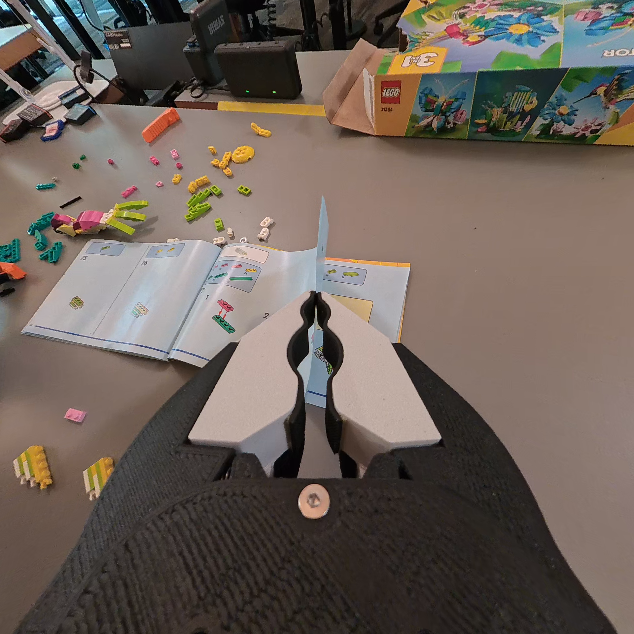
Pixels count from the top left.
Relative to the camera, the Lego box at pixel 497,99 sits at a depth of 0.246 meters.
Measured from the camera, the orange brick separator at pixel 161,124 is 0.425 meters away.
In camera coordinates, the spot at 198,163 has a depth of 0.370 meters.
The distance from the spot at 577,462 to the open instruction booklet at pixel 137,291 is 0.371 meters.
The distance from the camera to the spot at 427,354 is 0.195 meters.
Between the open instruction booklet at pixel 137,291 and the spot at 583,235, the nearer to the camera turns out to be the spot at 583,235.
